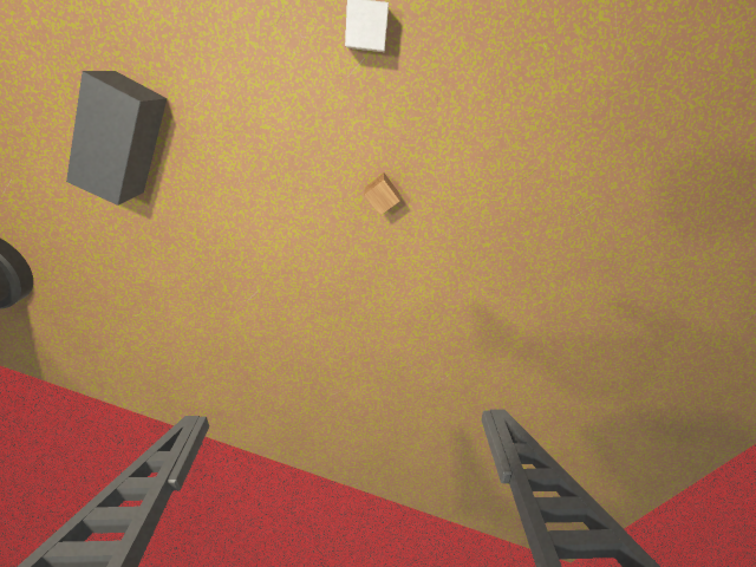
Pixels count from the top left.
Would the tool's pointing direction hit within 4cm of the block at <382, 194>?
yes

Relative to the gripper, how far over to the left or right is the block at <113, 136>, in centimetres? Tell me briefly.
It comes to 20.4cm to the left.

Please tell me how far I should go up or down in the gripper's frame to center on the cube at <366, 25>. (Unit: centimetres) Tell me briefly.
12.2cm up relative to the gripper axis.

